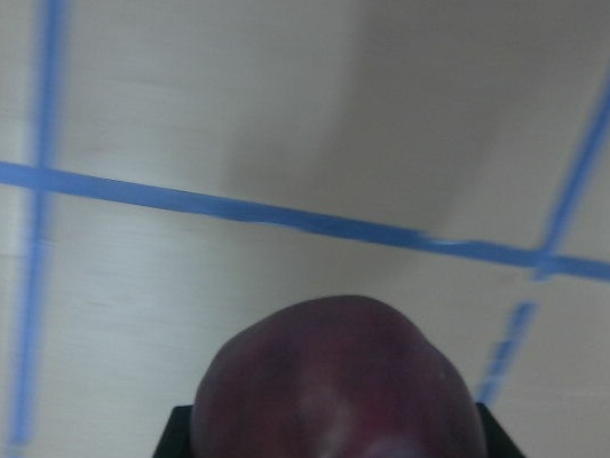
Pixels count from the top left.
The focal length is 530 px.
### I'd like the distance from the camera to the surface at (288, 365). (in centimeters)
13.3 cm.

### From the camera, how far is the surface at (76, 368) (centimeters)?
26.4 cm.

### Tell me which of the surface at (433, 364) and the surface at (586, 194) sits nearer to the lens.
The surface at (433, 364).

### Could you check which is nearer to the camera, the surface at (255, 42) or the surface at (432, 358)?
The surface at (432, 358).

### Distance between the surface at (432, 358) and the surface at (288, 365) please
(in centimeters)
3.9 cm.

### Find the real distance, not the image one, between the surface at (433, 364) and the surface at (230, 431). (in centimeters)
5.5 cm.

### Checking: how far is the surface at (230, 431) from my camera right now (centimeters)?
12.6 cm.

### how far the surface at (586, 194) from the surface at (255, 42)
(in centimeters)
16.9 cm.

